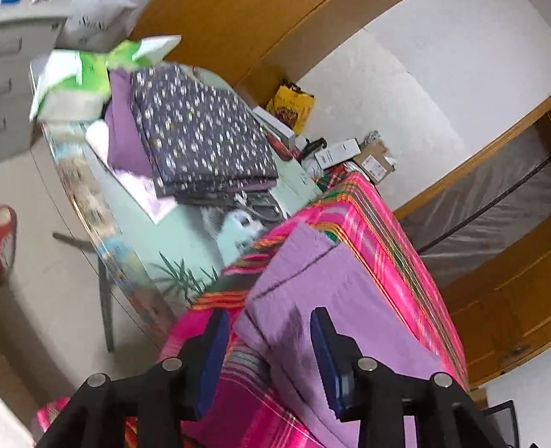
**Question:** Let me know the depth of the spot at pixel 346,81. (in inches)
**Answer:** approx. 50.2 inches

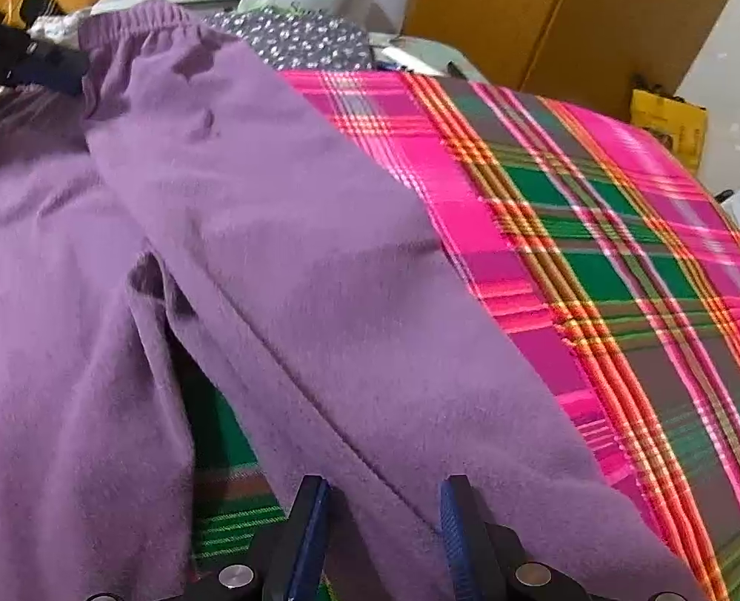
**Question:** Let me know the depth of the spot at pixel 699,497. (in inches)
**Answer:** approx. 6.0 inches

